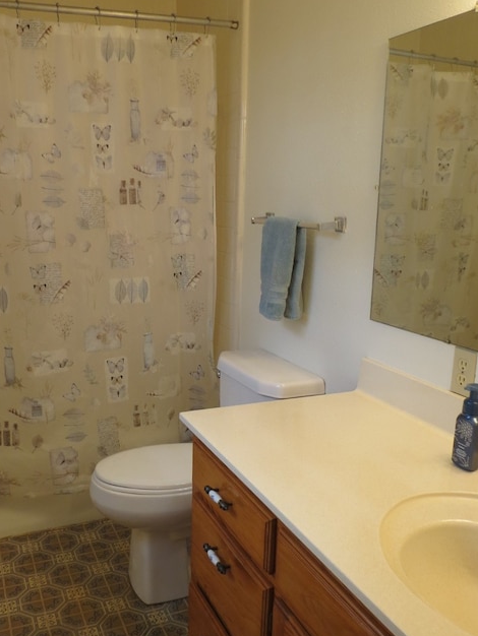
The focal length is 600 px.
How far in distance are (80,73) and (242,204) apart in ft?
2.52

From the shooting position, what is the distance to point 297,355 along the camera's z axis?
2.11 meters

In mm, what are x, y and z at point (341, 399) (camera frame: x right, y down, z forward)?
(281, 226, 1676)

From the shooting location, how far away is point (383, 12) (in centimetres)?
163

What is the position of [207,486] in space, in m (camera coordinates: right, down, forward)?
(-0.08, 0.41, 1.46)

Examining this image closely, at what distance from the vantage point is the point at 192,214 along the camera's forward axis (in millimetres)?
2446

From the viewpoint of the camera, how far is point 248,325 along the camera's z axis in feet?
8.04

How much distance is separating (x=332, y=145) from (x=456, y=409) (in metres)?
0.89

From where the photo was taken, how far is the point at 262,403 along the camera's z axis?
164 cm

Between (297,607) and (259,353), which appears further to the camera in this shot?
(259,353)

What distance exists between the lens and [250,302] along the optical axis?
2.44 m

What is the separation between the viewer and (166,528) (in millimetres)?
1980

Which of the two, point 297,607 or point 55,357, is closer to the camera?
point 297,607

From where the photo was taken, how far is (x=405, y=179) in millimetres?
1575

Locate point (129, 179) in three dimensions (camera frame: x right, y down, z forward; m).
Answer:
(-0.42, -0.53, 2.32)

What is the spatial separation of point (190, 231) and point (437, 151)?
119 centimetres

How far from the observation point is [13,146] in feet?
7.06

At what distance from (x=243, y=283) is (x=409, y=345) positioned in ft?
3.32

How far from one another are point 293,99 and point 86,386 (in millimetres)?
1332

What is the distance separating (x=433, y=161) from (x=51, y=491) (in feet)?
6.26

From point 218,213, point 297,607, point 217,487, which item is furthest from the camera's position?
point 218,213

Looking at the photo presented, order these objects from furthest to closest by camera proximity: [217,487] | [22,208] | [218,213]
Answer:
[218,213]
[22,208]
[217,487]

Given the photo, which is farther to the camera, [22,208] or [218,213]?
[218,213]
